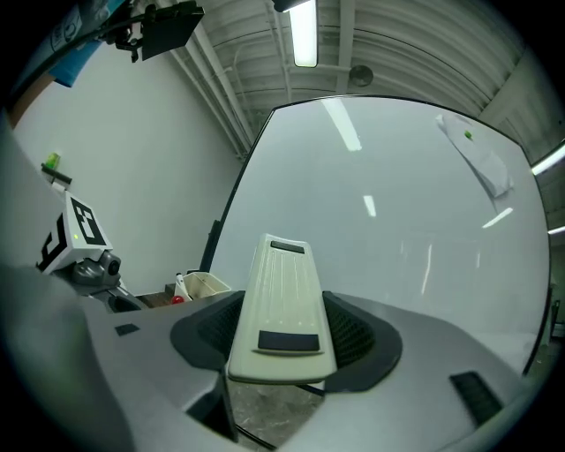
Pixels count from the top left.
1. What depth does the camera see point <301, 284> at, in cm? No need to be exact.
9 cm
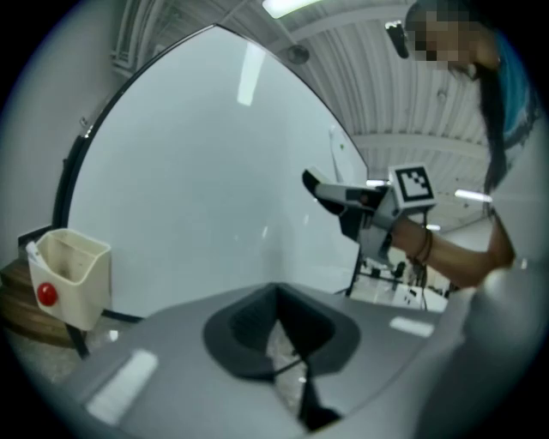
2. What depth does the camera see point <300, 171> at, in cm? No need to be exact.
39 cm
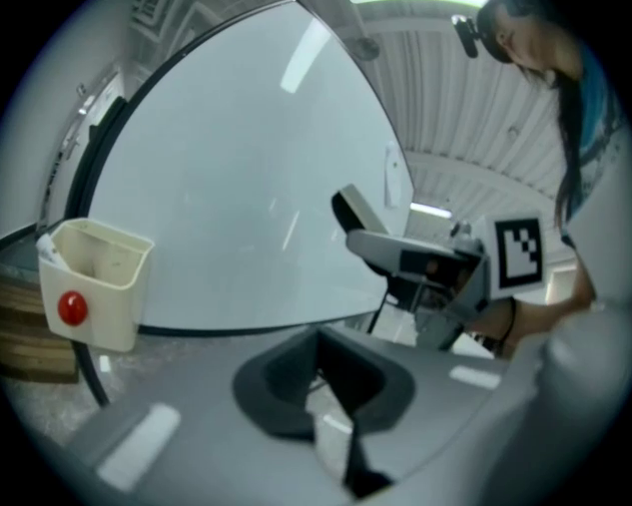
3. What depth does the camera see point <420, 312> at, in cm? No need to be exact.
13 cm
